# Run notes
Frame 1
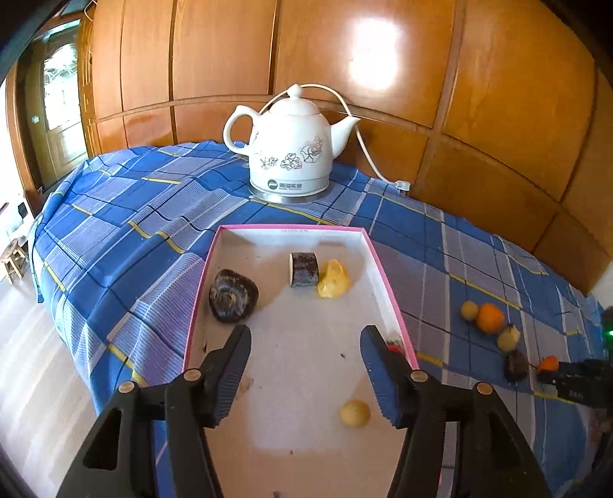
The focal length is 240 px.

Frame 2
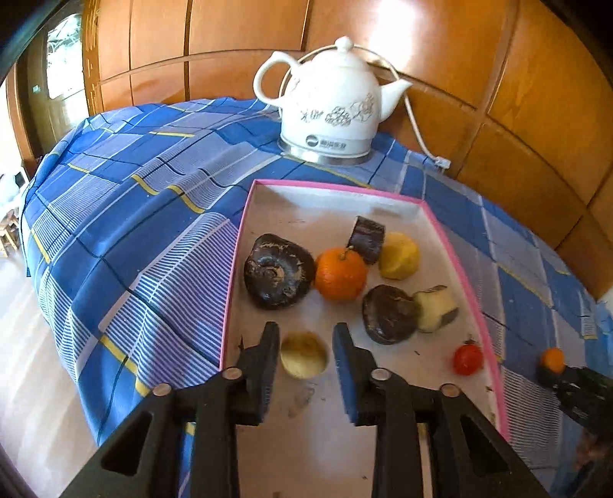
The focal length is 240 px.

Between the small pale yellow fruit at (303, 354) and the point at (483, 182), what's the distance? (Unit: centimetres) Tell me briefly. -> approx 53.2 centimeters
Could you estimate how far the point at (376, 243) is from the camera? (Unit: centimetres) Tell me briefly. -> Estimated at 17.9 centimeters.
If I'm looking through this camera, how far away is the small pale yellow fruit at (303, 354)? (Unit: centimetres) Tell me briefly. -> About 10.8 centimeters.
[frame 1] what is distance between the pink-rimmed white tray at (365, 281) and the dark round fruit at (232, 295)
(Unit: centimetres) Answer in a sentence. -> It's about 15.2 centimeters.
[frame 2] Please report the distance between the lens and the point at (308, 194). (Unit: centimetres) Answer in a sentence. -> The camera is 22.9 centimeters from the point at (308, 194).
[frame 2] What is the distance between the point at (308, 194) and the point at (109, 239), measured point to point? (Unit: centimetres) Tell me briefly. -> Straight line: 20.0 centimeters.
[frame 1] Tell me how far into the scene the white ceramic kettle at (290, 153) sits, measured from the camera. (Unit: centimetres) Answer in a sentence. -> The depth is 33.0 centimeters.
